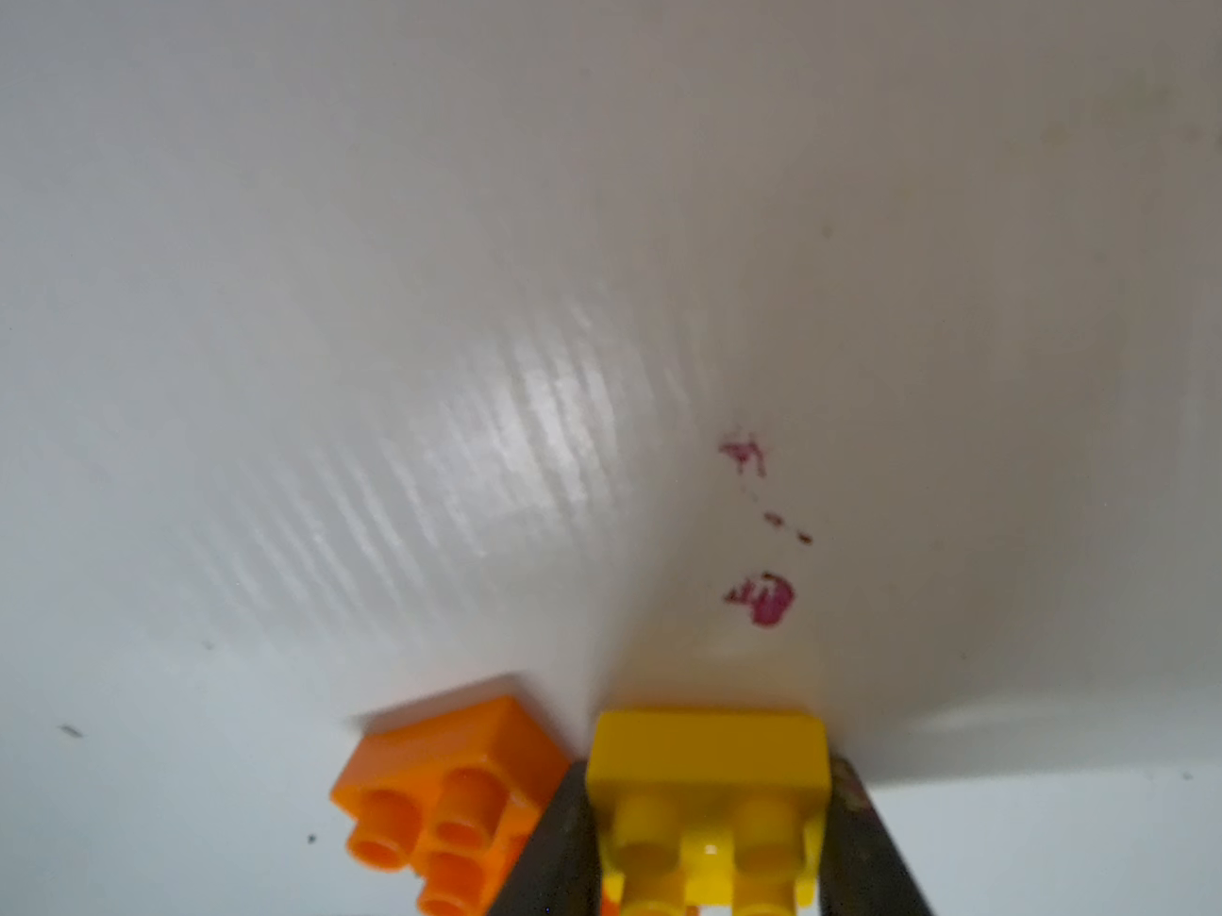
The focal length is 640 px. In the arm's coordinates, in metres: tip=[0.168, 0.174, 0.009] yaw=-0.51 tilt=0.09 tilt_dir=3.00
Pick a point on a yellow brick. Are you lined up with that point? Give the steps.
Yellow brick: at (709, 747)
Spot straight below the gripper: (706, 806)
Error right in the image ≈ 0.001 m
Error up in the image ≈ 0.013 m
Image right, in the arm's axes = (cos(yaw), sin(yaw)) = (cos(-0.51), sin(-0.51)) = (0.873, -0.488)
Image up, in the arm's axes = (-sin(yaw), cos(yaw)) = (0.488, 0.873)
Move = error right × image right + error up × image up = 0.001 × (0.873, -0.488) + 0.013 × (0.488, 0.873) = (0.007, 0.011) m
New position = tip + move = (0.168, 0.174) + (0.007, 0.011) = (0.175, 0.185) m
Distance to move = √(0.007² + 0.011²) = 0.013 m
Lined up (within 0.02 m)? 0.013 < 0.02, so yes
